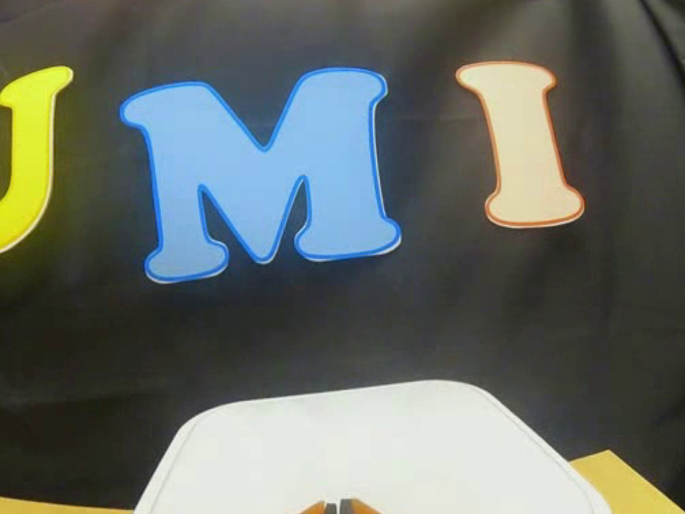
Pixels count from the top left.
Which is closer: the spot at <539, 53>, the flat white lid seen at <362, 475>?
The flat white lid seen at <362, 475>.
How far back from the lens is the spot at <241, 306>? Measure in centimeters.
54.5 centimeters.
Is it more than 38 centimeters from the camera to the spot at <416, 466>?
No.
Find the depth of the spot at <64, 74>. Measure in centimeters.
48.8 centimeters.
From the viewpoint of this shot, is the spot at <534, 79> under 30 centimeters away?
No.
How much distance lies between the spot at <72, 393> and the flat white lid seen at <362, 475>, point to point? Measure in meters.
0.506 meters.
